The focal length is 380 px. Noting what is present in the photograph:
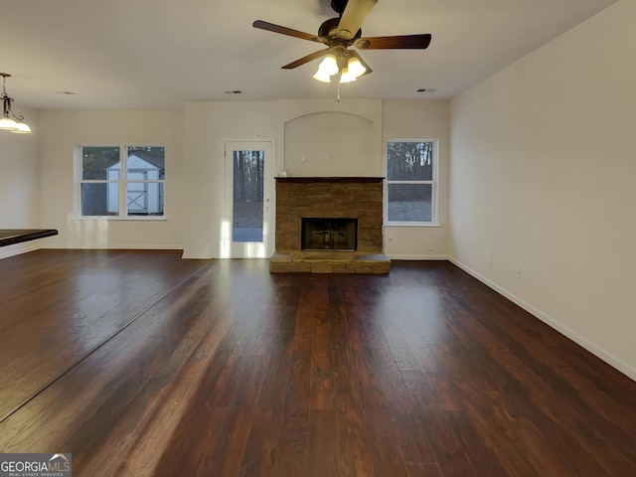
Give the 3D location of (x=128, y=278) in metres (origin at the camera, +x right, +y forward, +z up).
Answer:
(-2.62, 5.25, -0.56)

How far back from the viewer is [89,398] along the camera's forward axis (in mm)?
2254

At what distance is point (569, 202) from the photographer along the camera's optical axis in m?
3.33

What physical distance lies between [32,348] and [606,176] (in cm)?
461

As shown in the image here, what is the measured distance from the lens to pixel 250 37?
12.3 feet

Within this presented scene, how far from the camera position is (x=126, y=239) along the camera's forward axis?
7.57 m

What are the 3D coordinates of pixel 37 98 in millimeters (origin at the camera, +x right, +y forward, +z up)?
(-4795, 6473, 2385)

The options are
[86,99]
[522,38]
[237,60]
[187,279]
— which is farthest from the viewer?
[86,99]

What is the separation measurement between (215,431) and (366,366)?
1.15m

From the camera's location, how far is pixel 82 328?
11.1ft

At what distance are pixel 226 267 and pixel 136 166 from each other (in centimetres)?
322

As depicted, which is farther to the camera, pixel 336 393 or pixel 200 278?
pixel 200 278

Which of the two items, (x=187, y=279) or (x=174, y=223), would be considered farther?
(x=174, y=223)

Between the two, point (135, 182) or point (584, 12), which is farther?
point (135, 182)

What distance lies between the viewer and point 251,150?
679cm

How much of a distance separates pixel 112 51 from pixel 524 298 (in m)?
5.24

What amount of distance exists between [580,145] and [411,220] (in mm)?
3748

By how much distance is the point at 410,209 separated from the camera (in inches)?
271

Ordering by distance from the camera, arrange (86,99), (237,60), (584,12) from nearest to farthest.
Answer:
(584,12) < (237,60) < (86,99)

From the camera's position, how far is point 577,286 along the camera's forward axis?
323 cm

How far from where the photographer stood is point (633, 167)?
263 cm

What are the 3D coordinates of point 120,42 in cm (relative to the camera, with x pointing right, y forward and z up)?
(-203, 391, 202)

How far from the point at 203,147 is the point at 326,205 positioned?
2473mm
